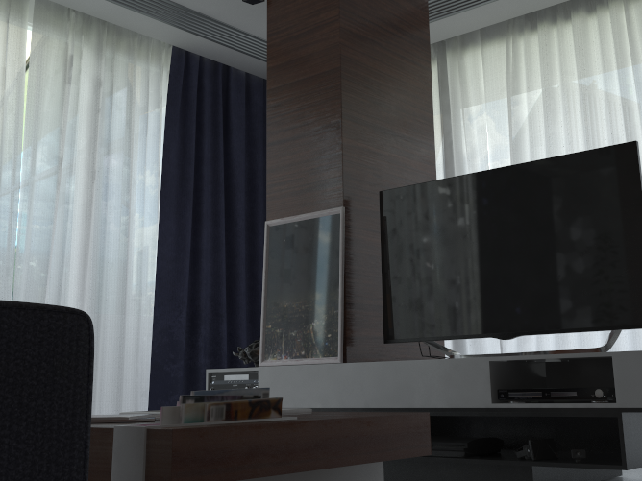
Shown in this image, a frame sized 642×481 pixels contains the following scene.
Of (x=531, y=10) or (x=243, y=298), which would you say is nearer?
(x=531, y=10)

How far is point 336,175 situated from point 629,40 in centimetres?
194

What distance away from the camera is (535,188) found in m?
3.43

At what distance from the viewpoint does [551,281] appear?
3.35 metres

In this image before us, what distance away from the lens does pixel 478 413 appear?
3269 millimetres

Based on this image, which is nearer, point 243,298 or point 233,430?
point 233,430

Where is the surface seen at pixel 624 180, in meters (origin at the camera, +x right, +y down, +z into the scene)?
(1.15, -0.23, 3.19)

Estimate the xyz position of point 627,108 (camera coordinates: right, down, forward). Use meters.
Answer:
(1.68, -0.72, 4.57)

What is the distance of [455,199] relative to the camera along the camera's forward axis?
3.69 meters

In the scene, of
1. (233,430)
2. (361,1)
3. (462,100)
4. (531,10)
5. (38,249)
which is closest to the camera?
(233,430)

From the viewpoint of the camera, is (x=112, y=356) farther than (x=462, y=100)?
No

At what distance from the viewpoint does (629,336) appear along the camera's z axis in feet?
14.7

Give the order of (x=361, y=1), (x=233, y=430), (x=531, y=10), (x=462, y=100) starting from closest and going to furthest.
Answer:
(x=233, y=430) → (x=361, y=1) → (x=531, y=10) → (x=462, y=100)

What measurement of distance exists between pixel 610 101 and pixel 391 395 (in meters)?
2.24

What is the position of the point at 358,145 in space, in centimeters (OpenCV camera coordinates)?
(18, -46, 405)

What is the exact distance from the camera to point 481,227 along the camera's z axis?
11.8ft

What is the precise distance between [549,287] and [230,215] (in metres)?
2.79

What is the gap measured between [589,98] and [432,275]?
1.74 m

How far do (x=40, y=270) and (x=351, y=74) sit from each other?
1.96 metres

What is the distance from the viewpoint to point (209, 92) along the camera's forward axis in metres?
5.65

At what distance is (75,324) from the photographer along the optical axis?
0.94 metres

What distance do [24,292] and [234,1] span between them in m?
1.96

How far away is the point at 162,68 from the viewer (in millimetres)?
5353
